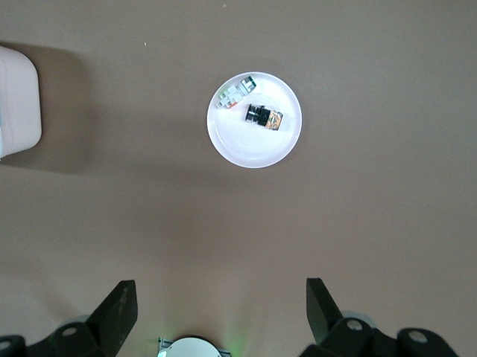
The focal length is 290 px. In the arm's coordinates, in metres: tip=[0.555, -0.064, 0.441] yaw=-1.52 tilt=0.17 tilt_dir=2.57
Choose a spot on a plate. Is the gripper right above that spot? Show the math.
Plate: pixel (253, 153)
Spot straight below the gripper: (254, 153)
Error right in the picture ~ -0.002 m
Error up in the picture ~ 0.000 m
Picture right, in the arm's axes = (cos(yaw), sin(yaw)) = (cos(-1.52), sin(-1.52)) = (0.051, -0.999)
Picture up, in the arm's axes = (-sin(yaw), cos(yaw)) = (0.999, 0.051)
Move = error right * picture right + error up * picture up = -0.002 * (0.051, -0.999) + 0.000 * (0.999, 0.051) = (0.000, 0.002) m
New position = tip + move = (0.555, -0.064) + (0.000, 0.002) = (0.555, -0.062) m
Length of the move = sqrt(0.000**2 + 0.002**2) = 0.002 m
Lined up (within 0.02 m)? 0.002 < 0.02, so yes
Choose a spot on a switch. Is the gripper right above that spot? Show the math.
Switch: pixel (264, 116)
Spot straight below the gripper: (254, 153)
Error right in the picture ~ 0.021 m
Error up in the picture ~ 0.076 m
Picture right, in the arm's axes = (cos(yaw), sin(yaw)) = (cos(-1.52), sin(-1.52)) = (0.051, -0.999)
Picture up, in the arm's axes = (-sin(yaw), cos(yaw)) = (0.999, 0.051)
Move = error right * picture right + error up * picture up = 0.021 * (0.051, -0.999) + 0.076 * (0.999, 0.051) = (0.077, -0.017) m
New position = tip + move = (0.555, -0.064) + (0.077, -0.017) = (0.632, -0.081) m
Length of the move = sqrt(0.077**2 + (-0.017)**2) = 0.079 m
Lined up (within 0.02 m)? 0.079 >= 0.02, so no
